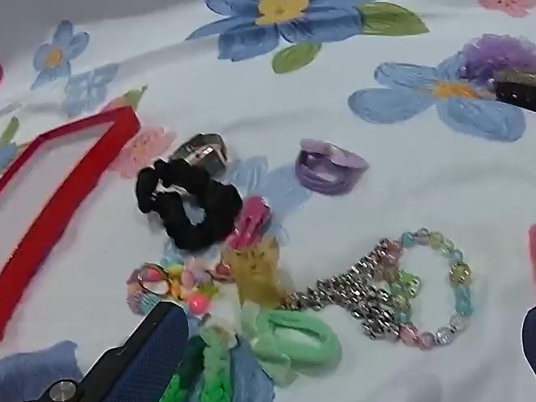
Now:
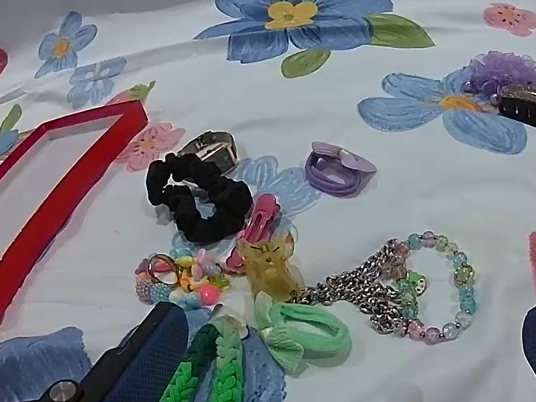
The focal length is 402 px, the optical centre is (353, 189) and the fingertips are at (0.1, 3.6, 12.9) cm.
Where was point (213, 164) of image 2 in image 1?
[202, 168]
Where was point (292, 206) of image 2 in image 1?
[282, 208]
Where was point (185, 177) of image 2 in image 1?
[174, 183]
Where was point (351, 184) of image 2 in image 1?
[342, 182]
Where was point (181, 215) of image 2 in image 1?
[170, 223]
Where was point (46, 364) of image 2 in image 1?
[42, 380]
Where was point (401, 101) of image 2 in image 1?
[393, 92]
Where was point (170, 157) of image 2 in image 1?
[158, 164]
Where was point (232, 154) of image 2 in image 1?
[222, 156]
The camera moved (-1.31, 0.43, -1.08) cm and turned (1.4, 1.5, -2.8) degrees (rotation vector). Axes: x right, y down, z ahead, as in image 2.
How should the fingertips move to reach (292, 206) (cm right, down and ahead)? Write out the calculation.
In image 1: (282, 208)
Lens distortion: small
With the camera's turn undone = (282, 208) rotated by (-1.4, -1.5, 2.8) degrees = (270, 214)
Parallax in x = 270 - 292 = -22 px
Pixels from centre = 270 - 353 = -83 px
Depth = (focal length × move right - pixels from centre × move ahead) / parallax = (402 × (-1.31) - (-83) × (-1.08)) / (-22) = (-526.62 - 89.64) / (-22) = -616.26 / (-22) = 28.0 cm
Right of the camera = (x - centre x) × depth / focal length = (292 - 353) × 28.0 / 402 = -4.2 cm
Down from the camera = (y - centre y) × depth / focal length = (206 - 189) × 28.0 / 402 = 1.2 cm
Offset = (right, down, depth) - fingertips = (-4.2, 1.2, 28.0) - (0.1, 3.6, 12.9) = (-4.3, -2.4, 15.1) cm
If I closed now, would that point be between the fingertips? no
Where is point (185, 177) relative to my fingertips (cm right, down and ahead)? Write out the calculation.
In image 1: (174, 183)
Lens distortion: too large to triangulate
Depth by eye ≈ 28.7 cm
Right of the camera ≈ -12.8 cm
Down from the camera ≈ -0.9 cm
Offset = (right, down, depth) - fingertips = (-12.8, -0.9, 28.7) - (0.1, 3.6, 12.9) = (-12.9, -4.5, 15.8) cm
If I closed now, would that point be between the fingertips? no
